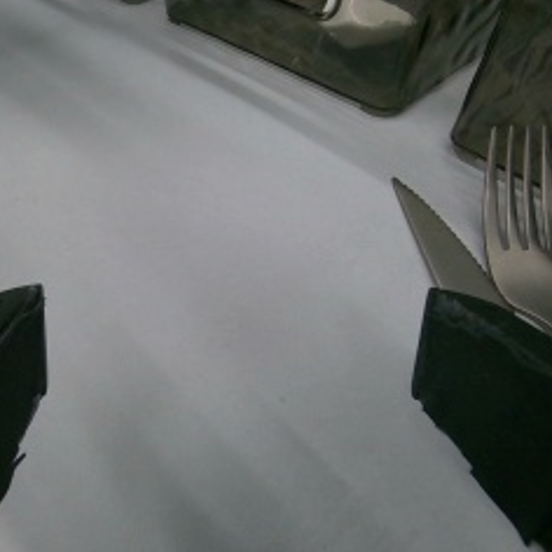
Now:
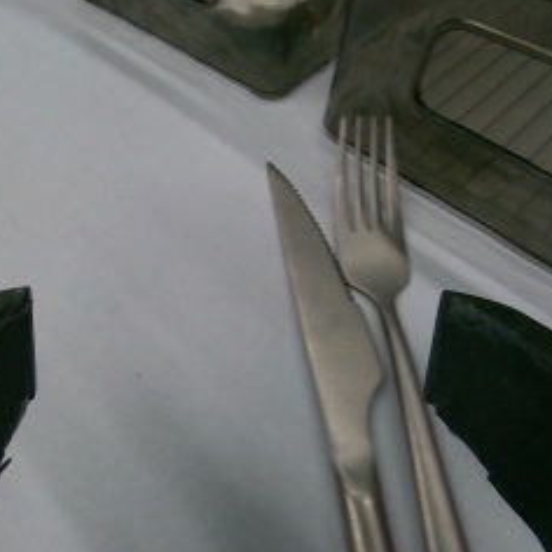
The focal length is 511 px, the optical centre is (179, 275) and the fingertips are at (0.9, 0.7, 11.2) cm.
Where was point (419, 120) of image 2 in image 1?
out of view
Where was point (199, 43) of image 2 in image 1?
[303, 61]
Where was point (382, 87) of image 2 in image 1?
[538, 94]
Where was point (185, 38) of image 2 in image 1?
[287, 57]
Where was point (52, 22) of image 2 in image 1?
[141, 41]
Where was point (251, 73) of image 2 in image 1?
[362, 90]
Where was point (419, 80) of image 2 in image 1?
out of view
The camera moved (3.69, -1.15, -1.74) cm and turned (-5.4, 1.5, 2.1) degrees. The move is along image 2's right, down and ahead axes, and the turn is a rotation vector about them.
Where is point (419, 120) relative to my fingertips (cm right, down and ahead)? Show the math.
Same point in image 1: out of view, so can't triangulate
Depth by eye ≈ 16.8 cm
Right of the camera ≈ 8.0 cm
Down from the camera ≈ -5.2 cm
From the fingertips = (right, down, depth) − fingertips = (8.0, -5.2, 16.8) − (0.9, 0.7, 11.2) = (7.1, -5.9, 5.6) cm
Is that point where the fingertips would close? no
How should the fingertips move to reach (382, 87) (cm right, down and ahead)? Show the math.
Same point in image 1: (538, 94)
Lens distortion: small
With the camera's turn undone = (538, 94) rotated by (5.4, -1.5, -2.1) degrees = (524, 28)
Disparity in x = 524 − 382 = 142 px
Pixels from centre = 524 − 179 = 345 px
Depth = (focal length × move right − pixels from centre × move ahead) ÷ disparity = (511 × 3.69 − 345 × (-1.74)) ÷ 142 = (1885.59 − (-600.3)) ÷ 142 = 2485.89 ÷ 142 = 17.5 cm
Right of the camera = (x − centre x) × depth ÷ focal length = (382 − 179) × 17.5 ÷ 511 = 7.0 cm
Down from the camera = (y − centre y) × depth ÷ focal length = (87 − 275) × 17.5 ÷ 511 = -6.4 cm
From the fingertips = (right, down, depth) − fingertips = (7.0, -6.4, 17.5) − (0.9, 0.7, 11.2) = (6.1, -7.1, 6.3) cm
Is that point where the fingertips would close? no
